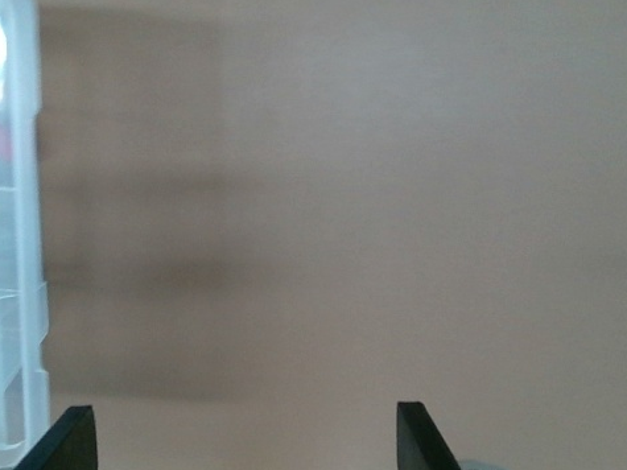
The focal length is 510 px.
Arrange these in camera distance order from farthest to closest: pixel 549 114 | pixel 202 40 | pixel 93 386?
pixel 93 386 → pixel 549 114 → pixel 202 40

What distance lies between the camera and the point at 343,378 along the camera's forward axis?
590 mm

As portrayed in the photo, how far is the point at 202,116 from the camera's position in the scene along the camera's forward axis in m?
0.52

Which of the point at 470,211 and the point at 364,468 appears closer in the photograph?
the point at 470,211

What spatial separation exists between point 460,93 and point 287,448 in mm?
443

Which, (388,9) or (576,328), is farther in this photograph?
(576,328)

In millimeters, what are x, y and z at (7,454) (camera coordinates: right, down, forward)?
(-249, 179, 399)

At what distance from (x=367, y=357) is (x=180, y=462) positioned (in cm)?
25.9

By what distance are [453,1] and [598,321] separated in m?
0.38

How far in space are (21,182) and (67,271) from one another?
214 mm

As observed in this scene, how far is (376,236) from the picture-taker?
0.56 m

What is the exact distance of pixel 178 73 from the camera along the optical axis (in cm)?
50.9

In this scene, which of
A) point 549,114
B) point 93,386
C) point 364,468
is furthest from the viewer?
point 364,468

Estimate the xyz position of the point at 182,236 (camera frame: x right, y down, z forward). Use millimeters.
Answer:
(-142, 2, 546)

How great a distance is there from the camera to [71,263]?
0.55m

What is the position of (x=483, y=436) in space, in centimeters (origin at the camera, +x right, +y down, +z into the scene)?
(19.9, 23.6, 61.4)

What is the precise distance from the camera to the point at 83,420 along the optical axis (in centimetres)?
13.6

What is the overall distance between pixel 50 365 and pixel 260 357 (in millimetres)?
244

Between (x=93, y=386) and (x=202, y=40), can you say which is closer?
(x=202, y=40)

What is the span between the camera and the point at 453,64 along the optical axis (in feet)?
1.71

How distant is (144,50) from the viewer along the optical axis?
50.3 cm

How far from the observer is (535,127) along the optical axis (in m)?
0.54

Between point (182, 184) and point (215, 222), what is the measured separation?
5.4cm
